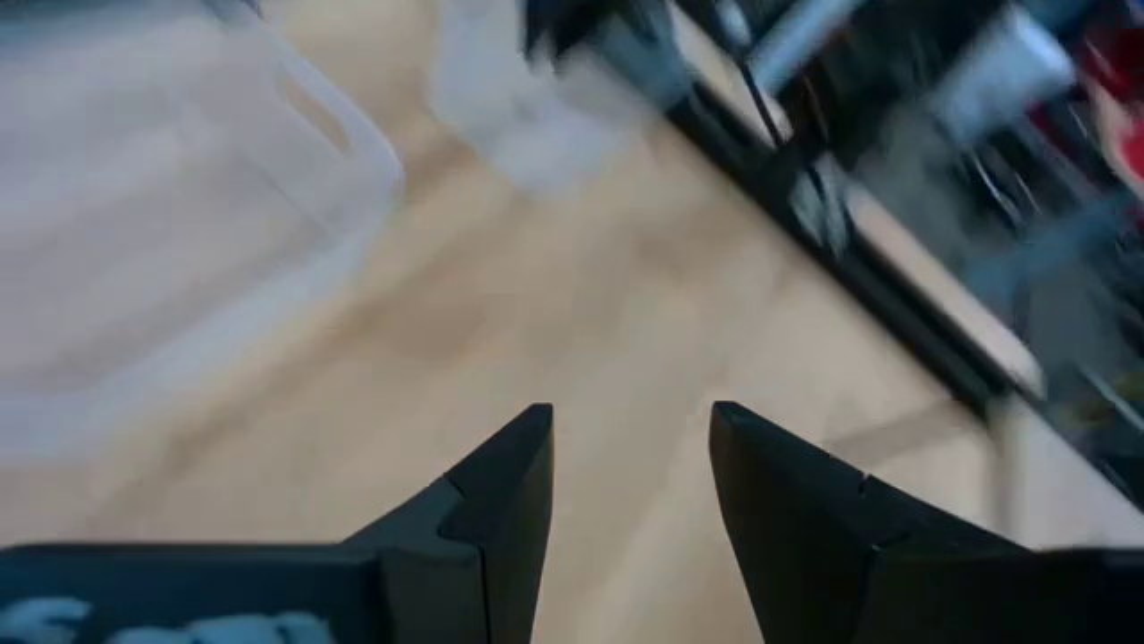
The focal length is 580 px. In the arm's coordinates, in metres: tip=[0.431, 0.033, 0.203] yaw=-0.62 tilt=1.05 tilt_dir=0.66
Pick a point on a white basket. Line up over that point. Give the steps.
White basket: at (192, 215)
Spot straight below the gripper: (389, 608)
Offset right in the image ~ -0.138 m
Offset up in the image ~ 0.174 m
Image right, in the arm's axes = (cos(yaw), sin(yaw)) = (cos(-0.62), sin(-0.62)) = (0.814, -0.581)
Image up, in the arm's axes = (-sin(yaw), cos(yaw)) = (0.581, 0.814)
Move = offset right * image right + offset up * image up = -0.138 * (0.814, -0.581) + 0.174 * (0.581, 0.814) = (-0.011, 0.222) m
Target = tip + move = (0.431, 0.033) + (-0.011, 0.222) = (0.420, 0.255) m
Length of the move = sqrt((-0.011)**2 + 0.222**2) = 0.222 m
Lined up already (within 0.02 m)? 0.222 >= 0.02, so no
